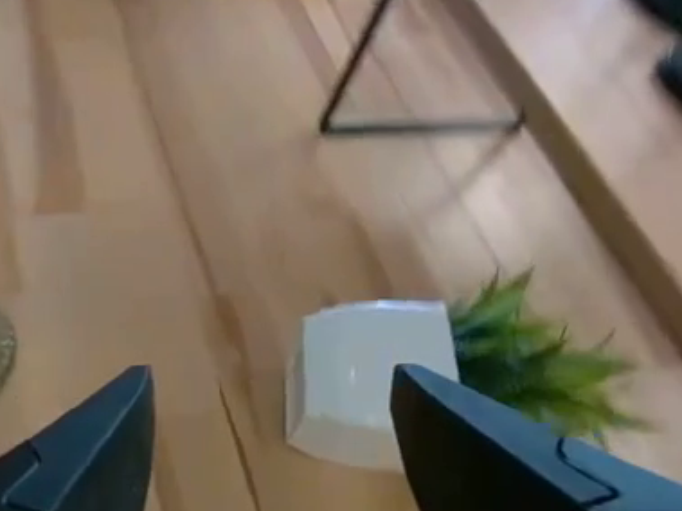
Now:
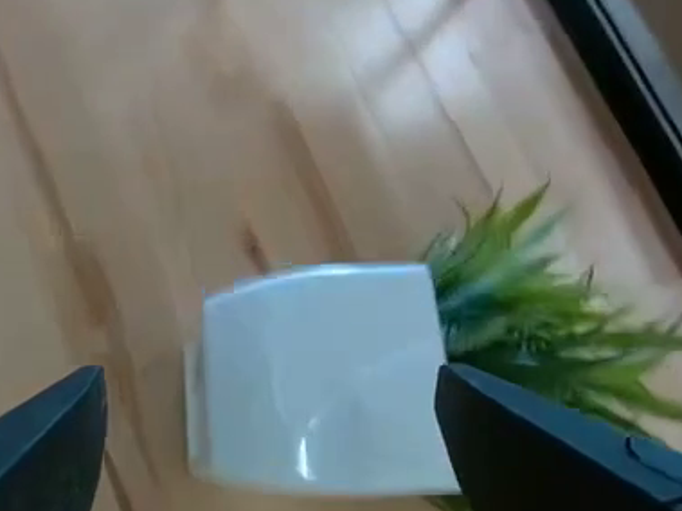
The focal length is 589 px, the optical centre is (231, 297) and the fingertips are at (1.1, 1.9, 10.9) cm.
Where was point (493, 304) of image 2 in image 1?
[484, 332]
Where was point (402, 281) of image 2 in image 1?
[428, 315]
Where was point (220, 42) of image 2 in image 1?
[314, 179]
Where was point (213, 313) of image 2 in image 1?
[310, 325]
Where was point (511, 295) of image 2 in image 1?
[496, 327]
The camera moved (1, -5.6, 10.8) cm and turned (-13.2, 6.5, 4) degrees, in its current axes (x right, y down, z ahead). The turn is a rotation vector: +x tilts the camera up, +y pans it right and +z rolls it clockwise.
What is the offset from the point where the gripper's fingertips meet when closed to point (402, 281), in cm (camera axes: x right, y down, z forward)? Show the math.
Same point in image 1: (428, 315)
Lens distortion: small
With the camera's turn undone = (428, 315) rotated by (13.2, -6.5, -4) degrees = (355, 168)
Disparity in y = 168 - 281 = -113 px
Pixels from centre = 168 - 297 = -129 px
Depth = (focal length * move down - pixels from centre * move ahead) / disparity = (589 * (-5.6) - (-129) * 10.8) / (-113) = (-3298.4 - (-1393.2)) / (-113) = -1905.2 / (-113) = 16.9 cm
Right of the camera = (x - centre x) * depth / focal length = (402 - 231) * 16.9 / 589 = 4.9 cm
Down from the camera = (y - centre y) * depth / focal length = (281 - 297) * 16.9 / 589 = -0.5 cm
Offset = (right, down, depth) - fingertips = (4.9, -0.5, 16.9) - (1.1, 1.9, 10.9) = (3.8, -2.4, 6.0) cm
Is that point where the fingertips would close? no
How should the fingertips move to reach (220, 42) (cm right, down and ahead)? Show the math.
Same point in image 1: (314, 179)
Lens distortion: small, but the shift is too small to rely on once the turn is undone
Estimated depth ~ 26.9 cm
Right of the camera = (x - centre x) * depth / focal length = (220 - 231) * 26.9 / 589 = -0.5 cm
Down from the camera = (y - centre y) * depth / focal length = (42 - 297) * 26.9 / 589 = -11.6 cm
Offset = (right, down, depth) - fingertips = (-0.5, -11.6, 26.9) - (1.1, 1.9, 10.9) = (-1.6, -13.5, 16.0) cm
Is that point where the fingertips would close? no
